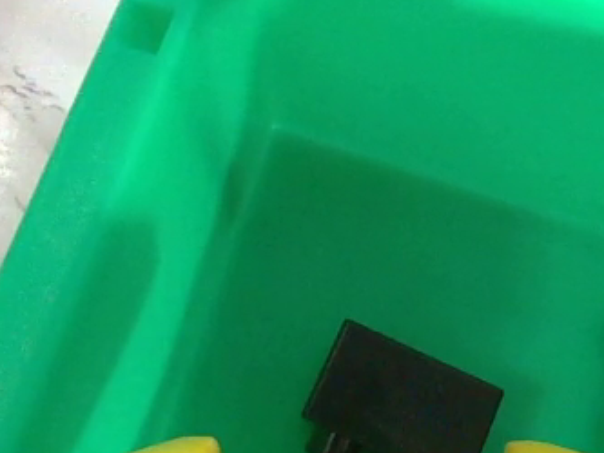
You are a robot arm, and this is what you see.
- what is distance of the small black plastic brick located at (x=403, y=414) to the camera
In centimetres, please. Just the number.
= 12.3
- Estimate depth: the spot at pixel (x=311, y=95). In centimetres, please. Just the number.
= 14.7
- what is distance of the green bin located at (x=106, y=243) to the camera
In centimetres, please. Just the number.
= 8.7
